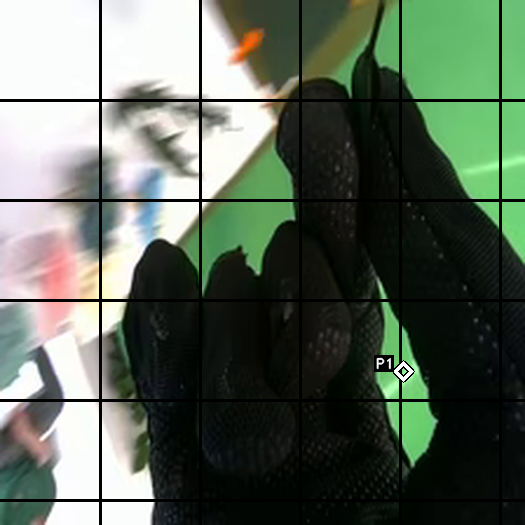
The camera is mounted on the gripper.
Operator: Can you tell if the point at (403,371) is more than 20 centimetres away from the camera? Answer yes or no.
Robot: yes
